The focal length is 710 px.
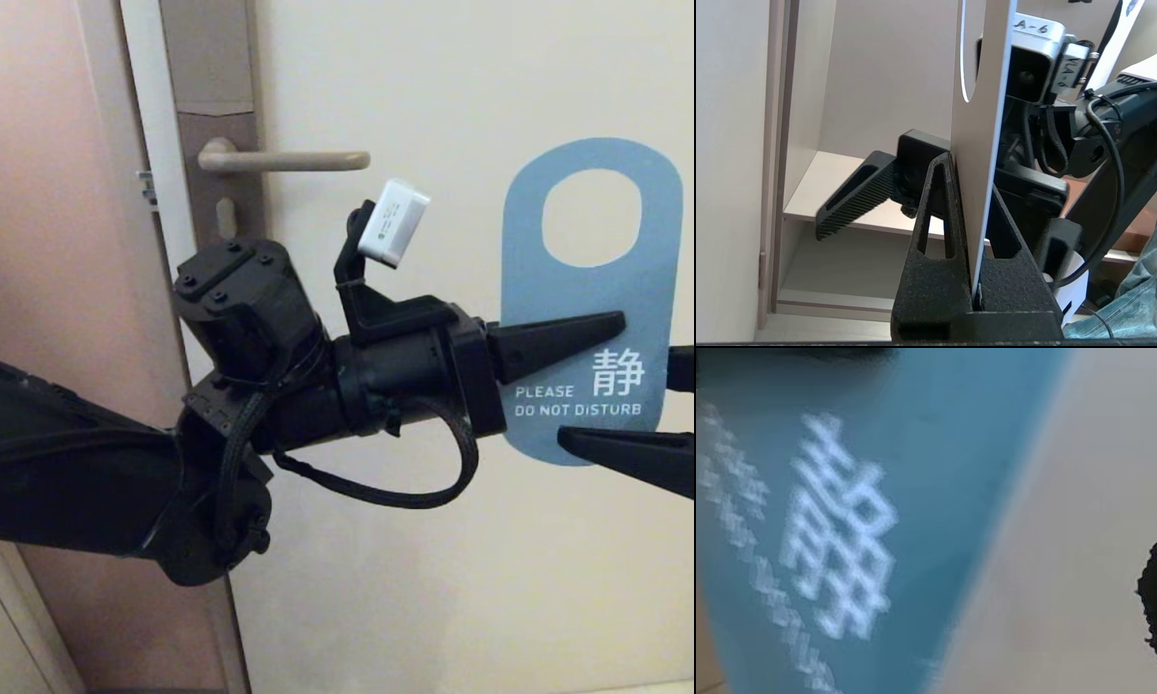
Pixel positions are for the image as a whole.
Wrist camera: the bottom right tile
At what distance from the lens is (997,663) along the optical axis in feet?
1.798

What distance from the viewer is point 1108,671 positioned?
451 millimetres

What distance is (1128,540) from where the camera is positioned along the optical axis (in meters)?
0.404

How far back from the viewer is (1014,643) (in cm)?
52.3

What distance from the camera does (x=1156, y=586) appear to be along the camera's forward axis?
0.122 meters

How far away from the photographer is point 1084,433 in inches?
15.91

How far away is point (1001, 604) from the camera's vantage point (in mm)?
520

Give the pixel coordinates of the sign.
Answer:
[935,358]
